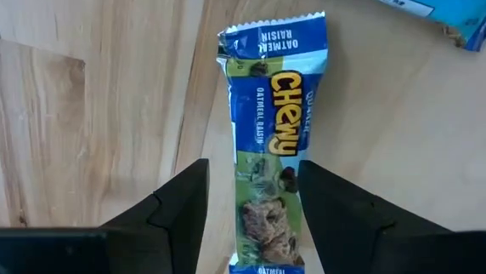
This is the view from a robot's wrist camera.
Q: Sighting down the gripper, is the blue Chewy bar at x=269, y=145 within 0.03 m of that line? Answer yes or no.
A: yes
